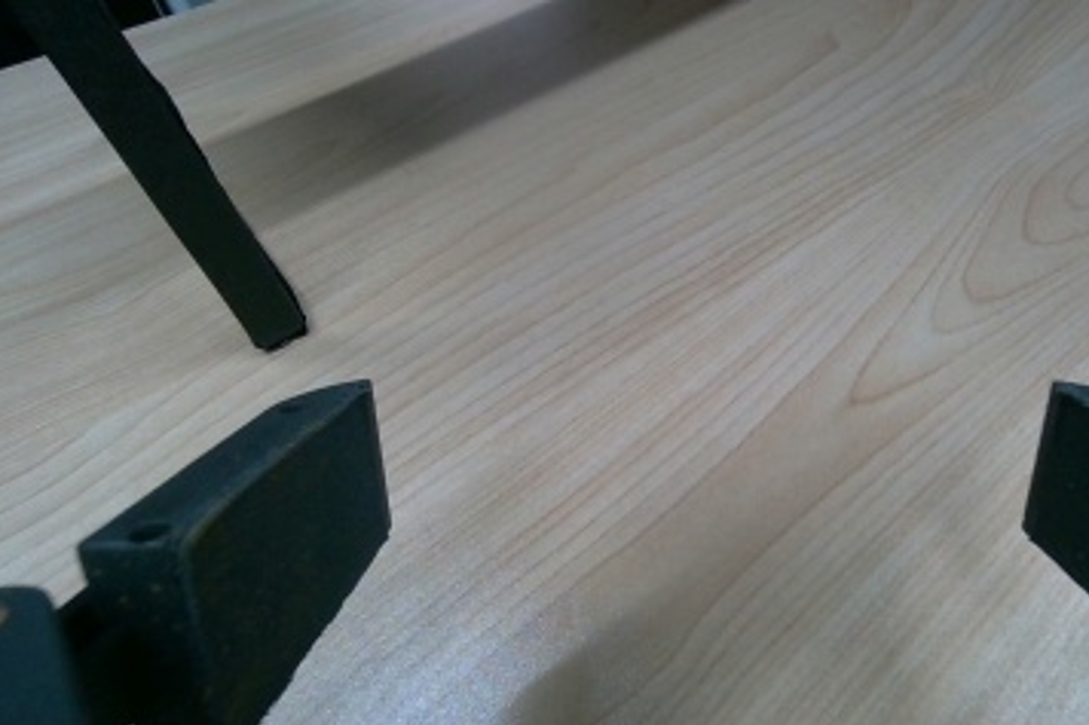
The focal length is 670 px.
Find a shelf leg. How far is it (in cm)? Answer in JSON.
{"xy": [185, 197], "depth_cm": 22.2}
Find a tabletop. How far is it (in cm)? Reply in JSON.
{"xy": [677, 307], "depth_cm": 26.2}
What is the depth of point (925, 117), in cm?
33.2
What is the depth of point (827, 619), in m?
0.177
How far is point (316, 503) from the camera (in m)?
0.076
